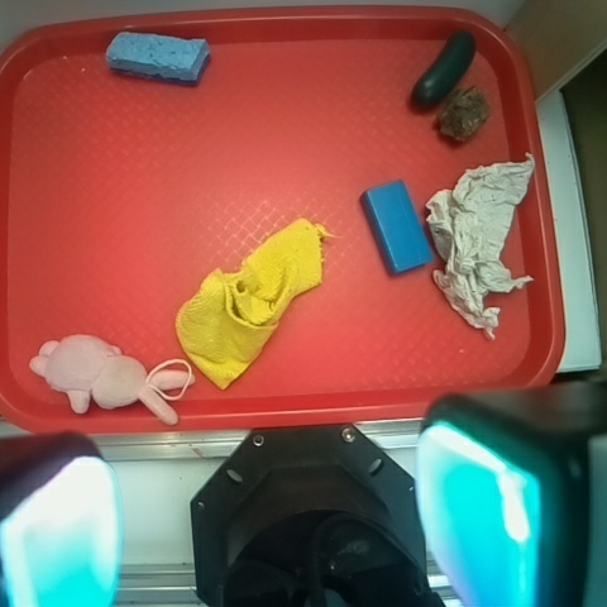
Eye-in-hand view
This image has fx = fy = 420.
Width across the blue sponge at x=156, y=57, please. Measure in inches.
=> Around 1.2 inches, I'd say.
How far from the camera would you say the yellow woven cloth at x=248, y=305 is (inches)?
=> The camera is 11.2 inches from the yellow woven cloth at x=248, y=305.
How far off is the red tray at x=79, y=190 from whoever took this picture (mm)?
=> Roughly 307 millimetres.
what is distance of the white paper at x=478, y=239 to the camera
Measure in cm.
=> Its depth is about 29.8 centimetres.
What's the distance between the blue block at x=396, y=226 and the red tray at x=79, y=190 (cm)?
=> Somewhere around 23.6 centimetres.
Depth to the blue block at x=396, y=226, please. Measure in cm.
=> Roughly 29.9 centimetres from the viewpoint.
